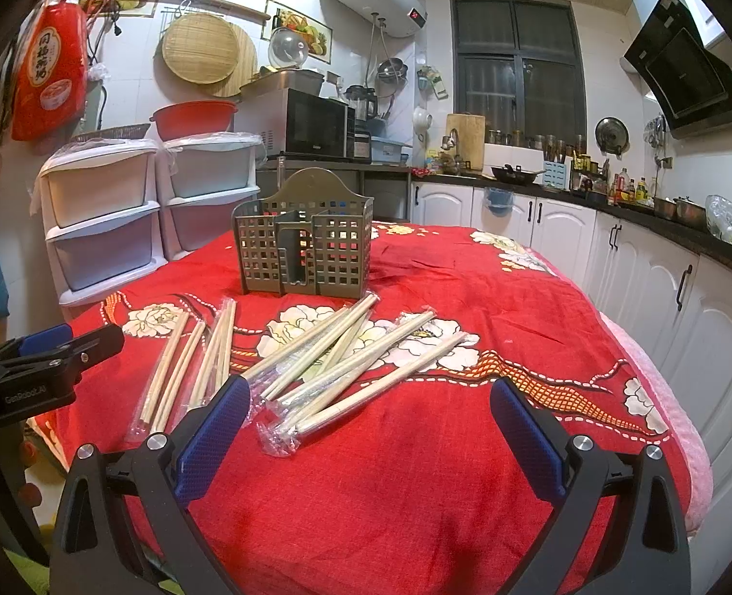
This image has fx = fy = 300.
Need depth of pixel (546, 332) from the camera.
285 mm
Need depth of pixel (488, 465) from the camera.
148 mm
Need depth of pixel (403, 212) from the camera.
1976 mm
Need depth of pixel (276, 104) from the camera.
883 mm
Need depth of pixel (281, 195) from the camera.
401 mm
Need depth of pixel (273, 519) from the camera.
119 mm
